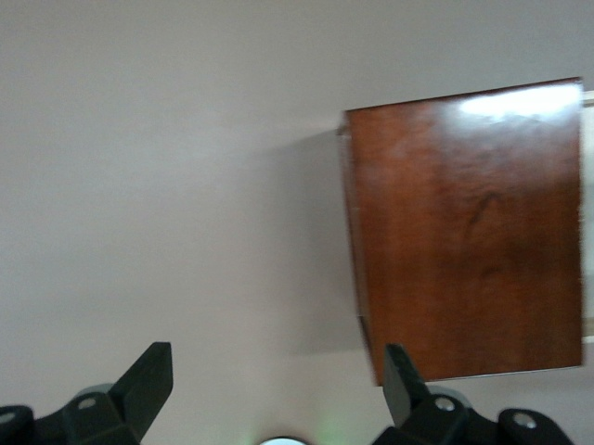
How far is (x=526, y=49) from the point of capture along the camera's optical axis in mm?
575

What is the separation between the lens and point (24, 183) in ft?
2.165

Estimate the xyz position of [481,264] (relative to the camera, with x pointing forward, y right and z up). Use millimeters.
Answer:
(423, 214, -45)

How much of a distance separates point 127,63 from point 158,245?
32.2 cm

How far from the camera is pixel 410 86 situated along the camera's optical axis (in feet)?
1.948

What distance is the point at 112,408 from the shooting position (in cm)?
10.2

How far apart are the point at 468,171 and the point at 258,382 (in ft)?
1.782

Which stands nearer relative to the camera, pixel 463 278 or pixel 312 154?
pixel 463 278

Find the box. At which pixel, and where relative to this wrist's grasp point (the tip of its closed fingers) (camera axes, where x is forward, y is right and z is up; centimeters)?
(469,233), offset (25.4, 20.8, 5.4)

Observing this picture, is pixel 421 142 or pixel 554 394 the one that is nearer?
pixel 421 142

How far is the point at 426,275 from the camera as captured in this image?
42.9 centimetres

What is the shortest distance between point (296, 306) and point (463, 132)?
0.416 meters

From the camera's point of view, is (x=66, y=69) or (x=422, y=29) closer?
(x=422, y=29)

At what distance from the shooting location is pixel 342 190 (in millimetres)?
627

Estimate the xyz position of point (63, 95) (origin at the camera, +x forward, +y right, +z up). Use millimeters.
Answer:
(629, -417, 231)

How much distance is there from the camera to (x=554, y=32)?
0.569 meters

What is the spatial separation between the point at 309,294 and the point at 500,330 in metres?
0.322

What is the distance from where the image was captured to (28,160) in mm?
652
